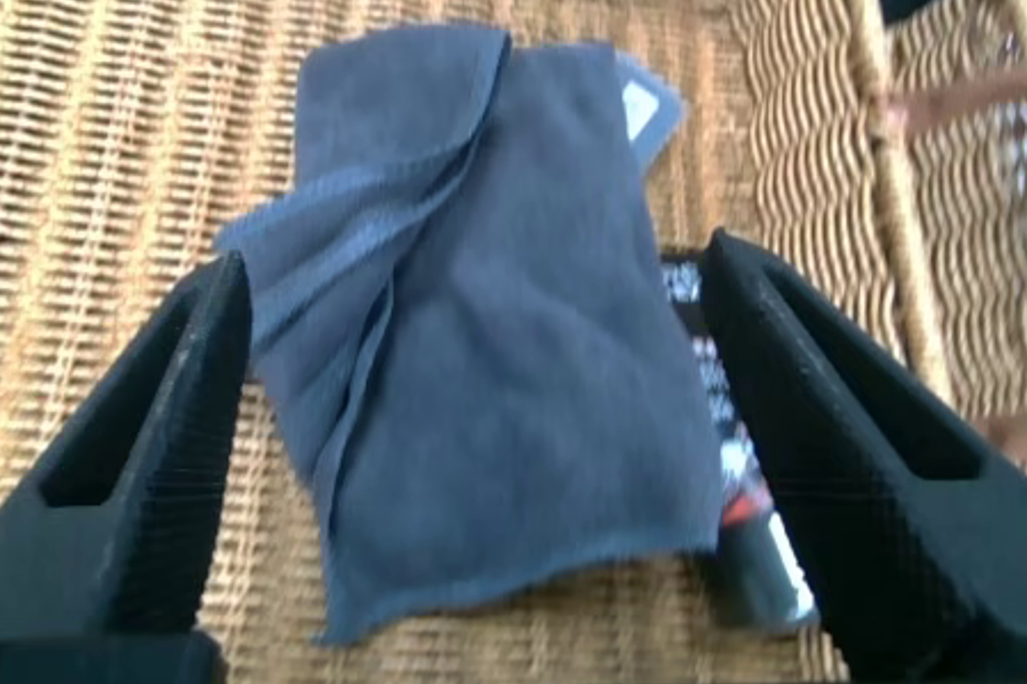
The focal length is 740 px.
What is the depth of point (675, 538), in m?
0.20
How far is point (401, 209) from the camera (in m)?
0.21
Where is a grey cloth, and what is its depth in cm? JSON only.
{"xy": [472, 360], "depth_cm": 20.9}
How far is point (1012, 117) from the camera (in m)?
0.27
